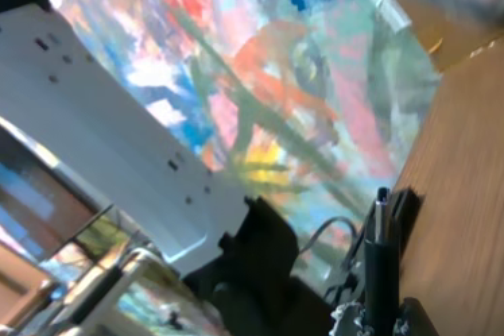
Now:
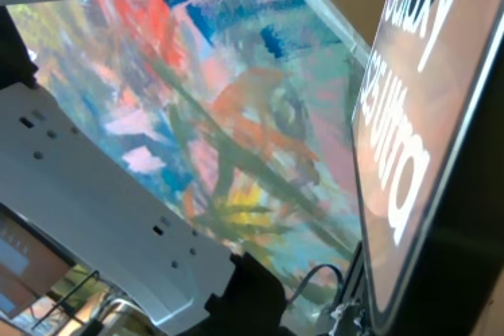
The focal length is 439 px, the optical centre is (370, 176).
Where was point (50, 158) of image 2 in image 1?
[65, 83]
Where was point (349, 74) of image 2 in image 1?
[373, 30]
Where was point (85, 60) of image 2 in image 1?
[108, 7]
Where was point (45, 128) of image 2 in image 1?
[60, 52]
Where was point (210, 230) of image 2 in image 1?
[228, 186]
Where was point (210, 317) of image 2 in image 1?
[223, 256]
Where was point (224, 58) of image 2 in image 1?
[246, 10]
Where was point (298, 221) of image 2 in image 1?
[315, 181]
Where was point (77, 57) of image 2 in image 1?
[100, 4]
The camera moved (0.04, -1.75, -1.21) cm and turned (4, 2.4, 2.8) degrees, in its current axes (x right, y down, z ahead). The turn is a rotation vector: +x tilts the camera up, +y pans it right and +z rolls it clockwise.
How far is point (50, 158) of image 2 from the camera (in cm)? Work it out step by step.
Same point in image 1: (65, 83)
Lens distortion: small
Corrected for the turn = (65, 83) rotated by (-4, -2.4, -2.8) degrees = (37, 128)
Parallax in y = 128 − 158 = -30 px
Pixels from centre = 128 − 176 = -48 px
Depth = (focal length × move down − pixels from centre × move ahead) ÷ parallax = (439 × (-1.75) − (-48) × (-1.21)) ÷ (-30) = (-768.25 − 58.08) ÷ (-30) = -826.33 ÷ (-30) = 27.5 cm
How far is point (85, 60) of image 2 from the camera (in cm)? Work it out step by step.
Same point in image 1: (108, 7)
Lens distortion: small
Corrected for the turn = (108, 7) rotated by (-4, -2.4, -2.8) degrees = (82, 51)
Parallax in y = 51 − 60 = -9 px, too small to triangulate
Estimated depth ≈ 106.6 cm
